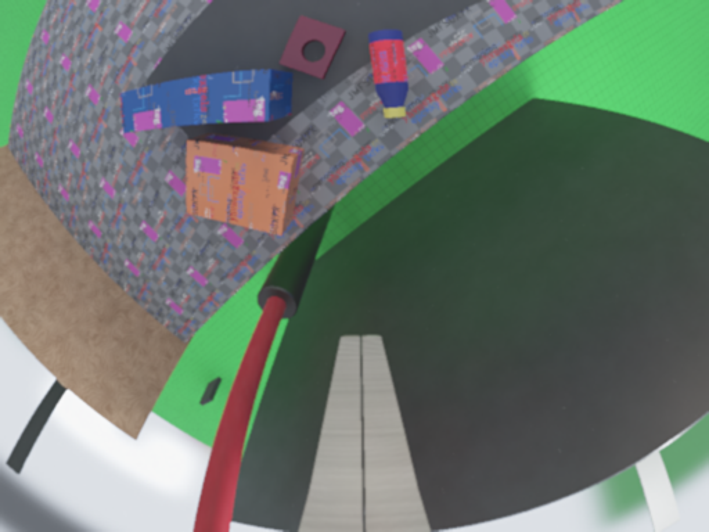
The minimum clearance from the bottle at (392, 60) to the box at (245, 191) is 13.3 cm.
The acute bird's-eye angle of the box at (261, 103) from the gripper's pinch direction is 6 deg.
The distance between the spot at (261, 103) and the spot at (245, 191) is 14.2 cm.
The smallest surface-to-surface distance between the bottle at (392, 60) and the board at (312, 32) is 3.4 cm.
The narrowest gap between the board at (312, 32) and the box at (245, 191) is 11.4 cm.
